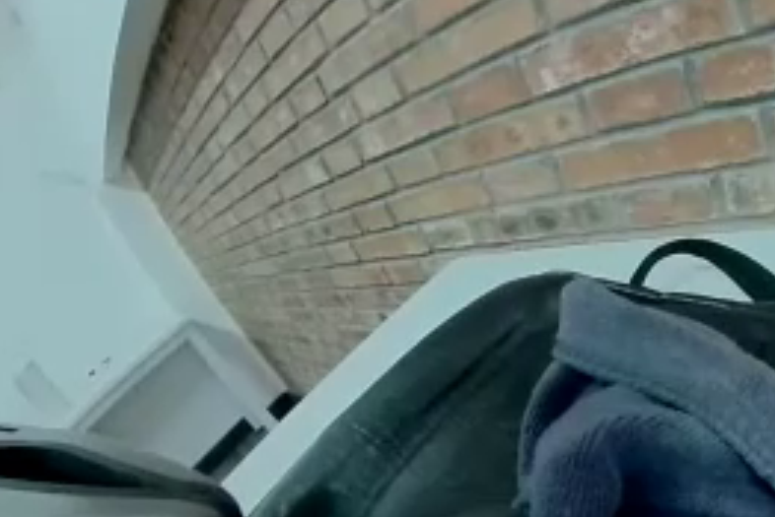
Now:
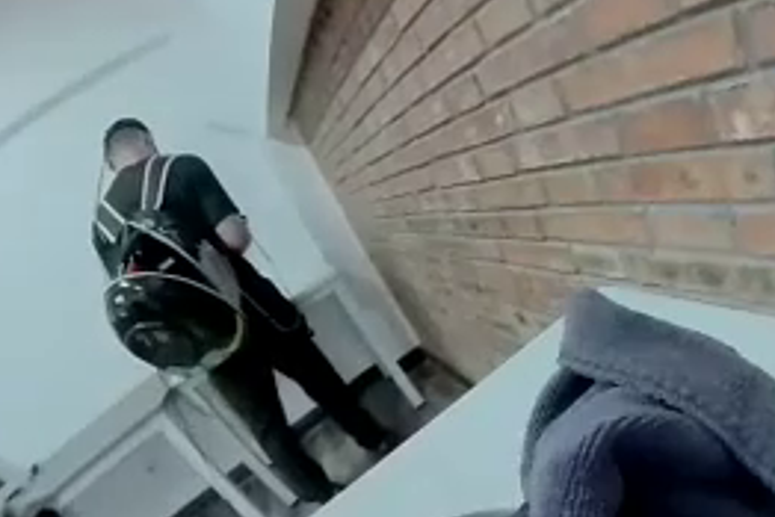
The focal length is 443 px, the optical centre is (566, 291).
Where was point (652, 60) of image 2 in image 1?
[472, 38]
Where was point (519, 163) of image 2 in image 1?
[364, 155]
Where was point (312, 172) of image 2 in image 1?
[152, 216]
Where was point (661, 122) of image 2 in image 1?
[484, 90]
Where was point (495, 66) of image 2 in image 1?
[336, 65]
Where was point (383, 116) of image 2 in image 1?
[227, 137]
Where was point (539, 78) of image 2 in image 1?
[378, 68]
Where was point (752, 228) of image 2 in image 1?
[571, 167]
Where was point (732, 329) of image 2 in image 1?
[569, 259]
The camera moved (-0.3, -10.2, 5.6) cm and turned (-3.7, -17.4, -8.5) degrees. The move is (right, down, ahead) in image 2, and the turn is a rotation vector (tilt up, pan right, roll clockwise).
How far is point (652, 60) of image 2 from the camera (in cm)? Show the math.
In image 1: (472, 38)
Lens distortion: too large to triangulate
Depth ≈ 39.2 cm
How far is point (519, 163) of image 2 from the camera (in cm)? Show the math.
In image 1: (364, 155)
Lens distortion: too large to triangulate
Depth ≈ 66.6 cm
